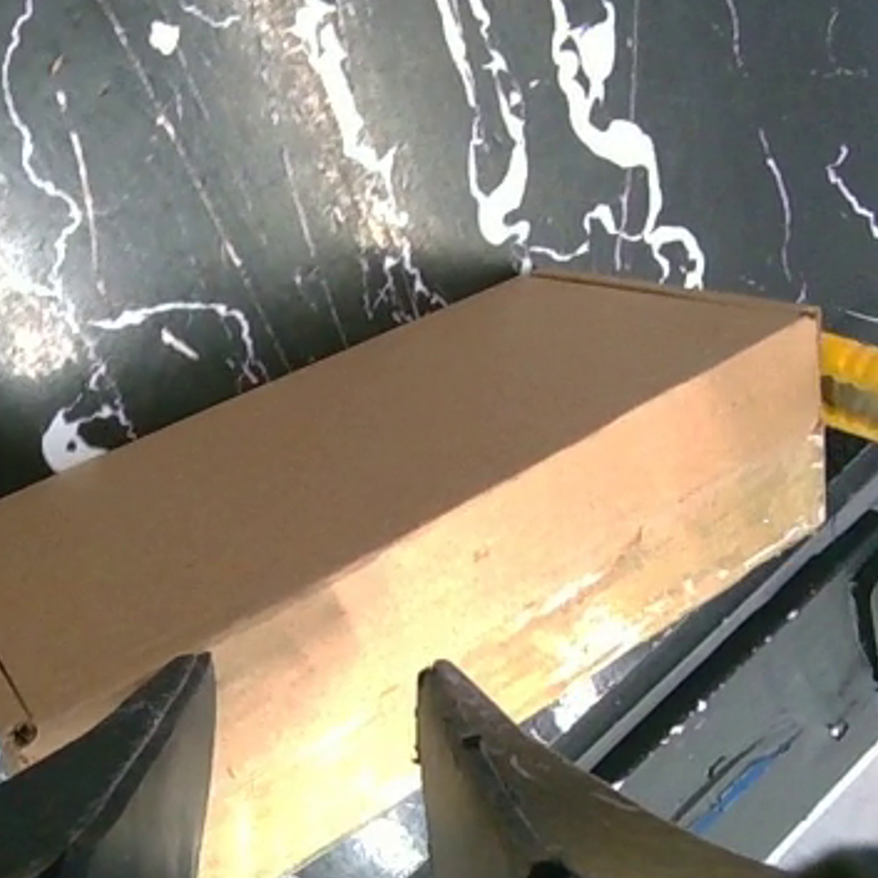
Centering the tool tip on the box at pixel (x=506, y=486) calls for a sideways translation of 3 cm right.
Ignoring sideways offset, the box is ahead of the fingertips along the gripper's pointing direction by 4 cm.
